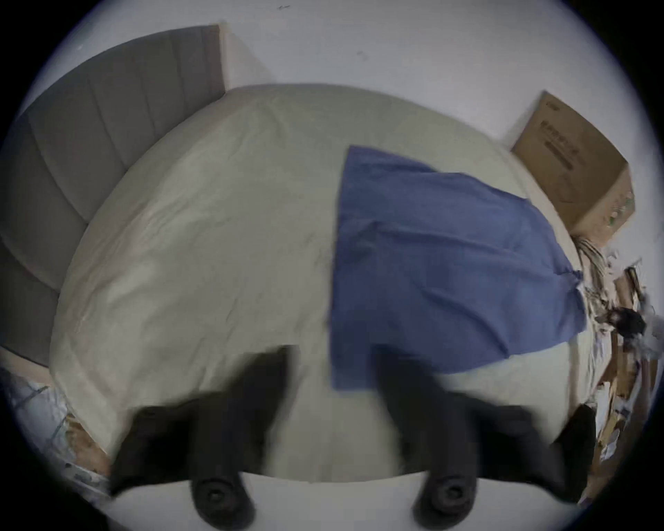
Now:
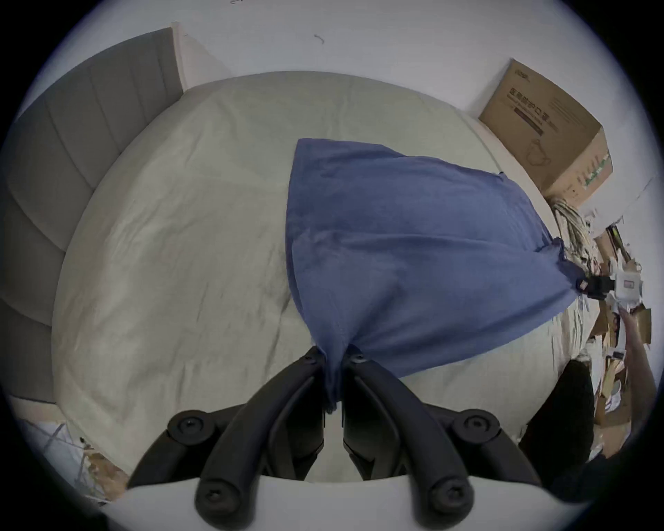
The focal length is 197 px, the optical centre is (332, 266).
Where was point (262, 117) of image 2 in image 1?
[306, 125]
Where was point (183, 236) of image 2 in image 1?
[220, 230]
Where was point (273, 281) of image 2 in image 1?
[316, 289]
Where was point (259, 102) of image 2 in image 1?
[303, 111]
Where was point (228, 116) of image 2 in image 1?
[272, 120]
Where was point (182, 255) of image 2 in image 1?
[218, 250]
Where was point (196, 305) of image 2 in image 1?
[229, 304]
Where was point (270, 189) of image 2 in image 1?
[316, 196]
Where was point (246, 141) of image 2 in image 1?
[291, 146]
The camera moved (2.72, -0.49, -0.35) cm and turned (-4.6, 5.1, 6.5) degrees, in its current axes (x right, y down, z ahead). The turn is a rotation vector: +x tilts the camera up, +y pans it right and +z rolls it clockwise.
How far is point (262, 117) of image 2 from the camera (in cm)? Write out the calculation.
In image 1: (306, 125)
Lens distortion: too large to triangulate
Depth by eye ≈ 31.4 cm
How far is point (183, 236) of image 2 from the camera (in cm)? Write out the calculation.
In image 1: (220, 230)
Lens distortion: too large to triangulate
Depth by eye ≈ 18.9 cm
